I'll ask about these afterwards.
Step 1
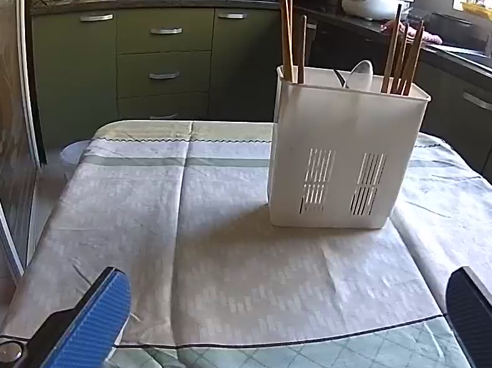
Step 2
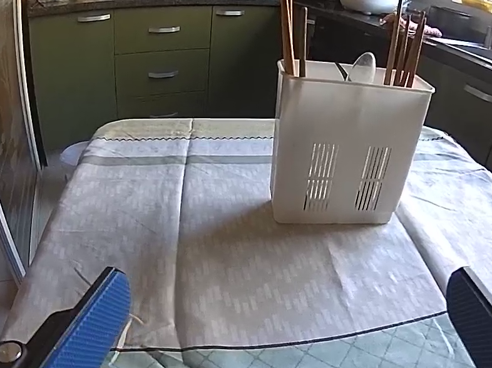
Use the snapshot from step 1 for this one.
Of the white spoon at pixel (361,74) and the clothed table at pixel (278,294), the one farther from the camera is the white spoon.
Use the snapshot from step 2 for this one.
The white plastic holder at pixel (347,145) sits 35 cm from the camera.
